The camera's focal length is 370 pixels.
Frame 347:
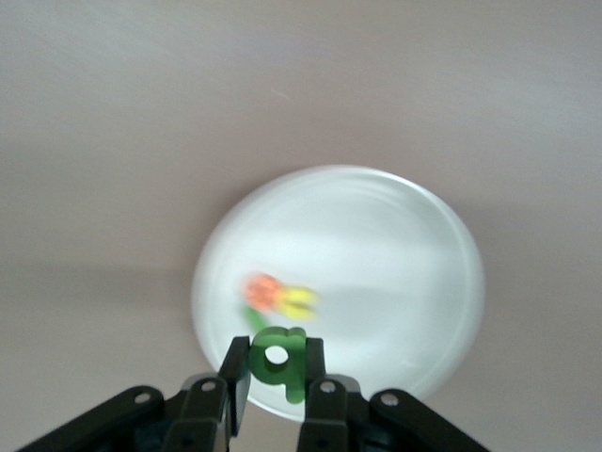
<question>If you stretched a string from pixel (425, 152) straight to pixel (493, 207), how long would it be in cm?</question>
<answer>7.0 cm.</answer>
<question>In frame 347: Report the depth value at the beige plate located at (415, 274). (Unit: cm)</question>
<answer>27.6 cm.</answer>
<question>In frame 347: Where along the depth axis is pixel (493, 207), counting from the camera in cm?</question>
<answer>27.5 cm.</answer>
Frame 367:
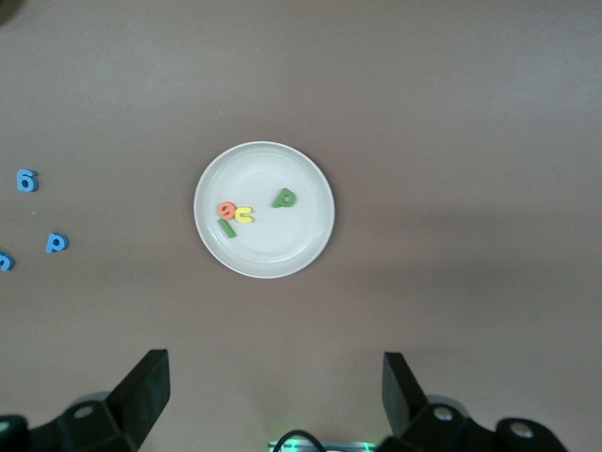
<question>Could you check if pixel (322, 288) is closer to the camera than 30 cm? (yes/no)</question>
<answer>No.</answer>
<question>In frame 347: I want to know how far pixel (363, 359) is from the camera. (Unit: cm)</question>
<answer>29.3 cm.</answer>
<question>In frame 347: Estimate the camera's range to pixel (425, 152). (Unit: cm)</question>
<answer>25.8 cm.</answer>
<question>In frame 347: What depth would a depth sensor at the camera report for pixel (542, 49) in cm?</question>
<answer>24.8 cm.</answer>
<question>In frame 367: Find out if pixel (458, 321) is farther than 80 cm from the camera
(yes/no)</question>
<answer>No.</answer>
